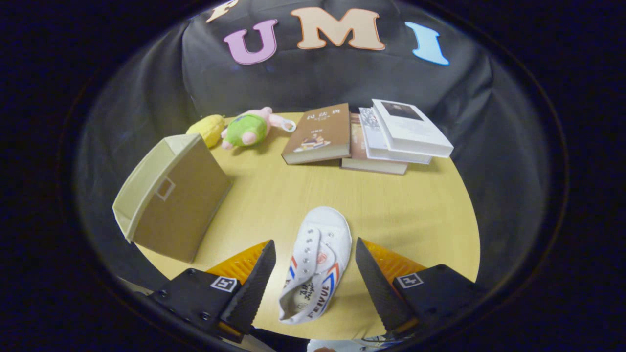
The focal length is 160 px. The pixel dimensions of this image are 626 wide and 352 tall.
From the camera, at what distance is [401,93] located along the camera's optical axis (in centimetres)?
51.7

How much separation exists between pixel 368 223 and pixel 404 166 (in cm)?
18.0

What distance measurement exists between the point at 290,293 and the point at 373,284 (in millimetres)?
169

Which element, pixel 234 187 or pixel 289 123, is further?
pixel 289 123

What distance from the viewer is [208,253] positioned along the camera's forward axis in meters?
0.255

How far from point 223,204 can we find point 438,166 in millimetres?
588

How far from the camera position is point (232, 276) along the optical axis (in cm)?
7.4

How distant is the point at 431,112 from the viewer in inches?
21.17

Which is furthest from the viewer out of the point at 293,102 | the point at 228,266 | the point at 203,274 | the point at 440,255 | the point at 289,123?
the point at 293,102

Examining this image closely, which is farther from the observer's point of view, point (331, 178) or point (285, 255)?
point (331, 178)

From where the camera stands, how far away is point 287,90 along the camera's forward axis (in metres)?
0.638

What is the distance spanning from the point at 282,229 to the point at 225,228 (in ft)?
0.440

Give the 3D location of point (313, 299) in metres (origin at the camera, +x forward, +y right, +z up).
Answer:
(0.175, -0.005, -0.198)

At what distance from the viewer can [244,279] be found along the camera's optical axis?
0.074 metres

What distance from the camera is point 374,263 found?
0.097 m

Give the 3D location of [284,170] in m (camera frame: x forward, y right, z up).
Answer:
(0.394, -0.080, 0.033)

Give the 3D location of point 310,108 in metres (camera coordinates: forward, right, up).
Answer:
(0.715, -0.031, 0.419)

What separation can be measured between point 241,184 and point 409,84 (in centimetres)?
75.4

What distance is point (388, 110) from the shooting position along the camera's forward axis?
1.255ft

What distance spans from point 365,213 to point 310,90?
663mm

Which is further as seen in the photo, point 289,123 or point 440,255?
point 289,123

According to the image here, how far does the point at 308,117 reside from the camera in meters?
0.503

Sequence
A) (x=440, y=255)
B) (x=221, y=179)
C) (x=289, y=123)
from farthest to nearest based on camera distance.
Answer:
(x=289, y=123), (x=221, y=179), (x=440, y=255)
